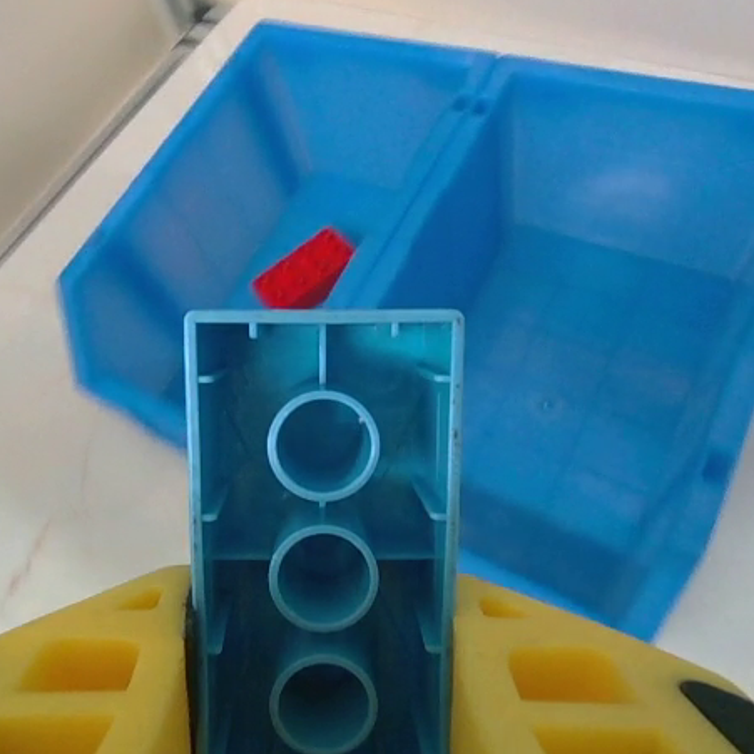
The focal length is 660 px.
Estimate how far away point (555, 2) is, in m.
0.452
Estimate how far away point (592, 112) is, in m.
0.318
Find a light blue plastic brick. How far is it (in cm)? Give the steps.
Location: (325, 413)
Endpoints: (193, 542), (457, 542)
Apparent size = 457 - 193 = 264 px
Real size ~ 3.1 cm
Depth = focal length * real size / apparent size = 660 * 3.1 / 264 = 7.8 cm
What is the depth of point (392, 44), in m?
0.355
